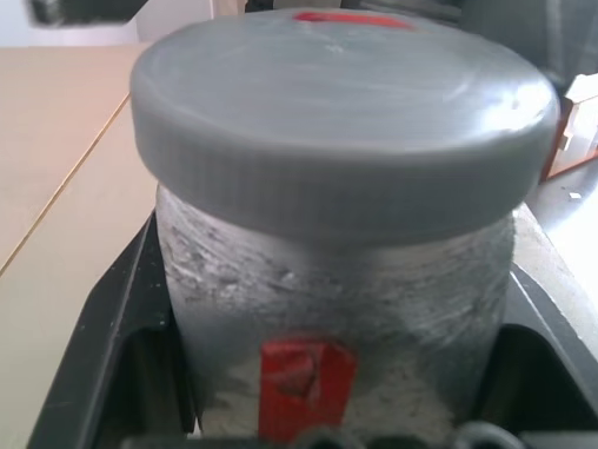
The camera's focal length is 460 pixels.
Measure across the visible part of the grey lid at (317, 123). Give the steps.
Actual size ≈ 5.3 cm
Edges: (133, 112), (553, 139)
Apparent size = √((553 - 133)² + (139 - 112)²) = 421 px
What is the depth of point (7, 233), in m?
0.355
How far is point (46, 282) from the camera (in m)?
0.311
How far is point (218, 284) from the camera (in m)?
0.058
